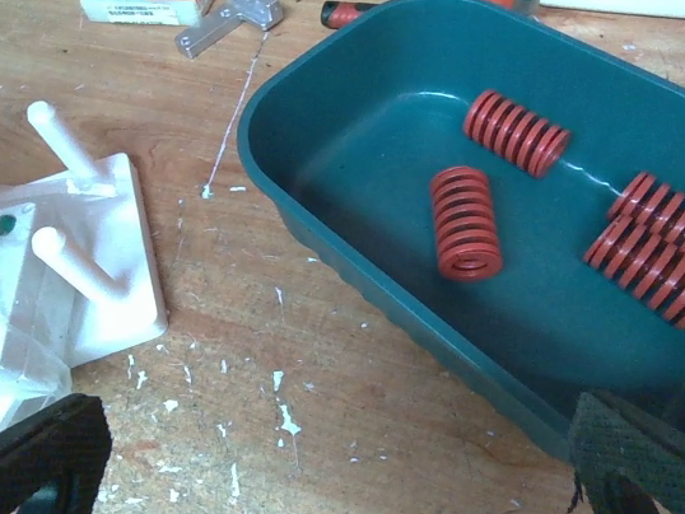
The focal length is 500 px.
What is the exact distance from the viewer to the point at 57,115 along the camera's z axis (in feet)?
0.781

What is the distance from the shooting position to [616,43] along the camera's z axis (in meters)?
0.331

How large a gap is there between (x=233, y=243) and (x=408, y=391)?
123mm

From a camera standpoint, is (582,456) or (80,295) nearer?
(582,456)

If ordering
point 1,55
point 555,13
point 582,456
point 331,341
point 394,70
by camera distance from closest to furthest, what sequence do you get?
point 582,456, point 331,341, point 394,70, point 555,13, point 1,55

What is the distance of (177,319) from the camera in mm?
254

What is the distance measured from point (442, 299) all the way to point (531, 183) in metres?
0.088

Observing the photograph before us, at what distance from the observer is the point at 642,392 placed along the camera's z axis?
0.217m

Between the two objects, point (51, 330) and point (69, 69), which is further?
point (69, 69)

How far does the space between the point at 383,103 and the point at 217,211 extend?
0.122 metres

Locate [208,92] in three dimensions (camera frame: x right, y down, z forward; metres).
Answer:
(-0.093, -0.114, 0.338)

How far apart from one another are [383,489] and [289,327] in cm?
8.5

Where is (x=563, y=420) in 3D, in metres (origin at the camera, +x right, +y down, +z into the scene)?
(0.068, 0.051, 0.154)

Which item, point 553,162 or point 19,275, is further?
point 553,162

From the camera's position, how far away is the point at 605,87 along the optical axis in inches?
9.42

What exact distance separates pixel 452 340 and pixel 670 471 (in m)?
0.102

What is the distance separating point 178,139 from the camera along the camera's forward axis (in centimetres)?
31.8

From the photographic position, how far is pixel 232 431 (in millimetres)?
224

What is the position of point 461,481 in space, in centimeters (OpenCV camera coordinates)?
(4.9, 9.3, 20.8)

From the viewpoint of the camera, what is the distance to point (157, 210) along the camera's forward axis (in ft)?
0.952

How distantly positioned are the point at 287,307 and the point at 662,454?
197 millimetres

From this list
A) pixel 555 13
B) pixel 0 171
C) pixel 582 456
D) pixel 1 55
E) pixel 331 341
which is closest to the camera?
pixel 582 456

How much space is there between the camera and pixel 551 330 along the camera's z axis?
23.4 cm
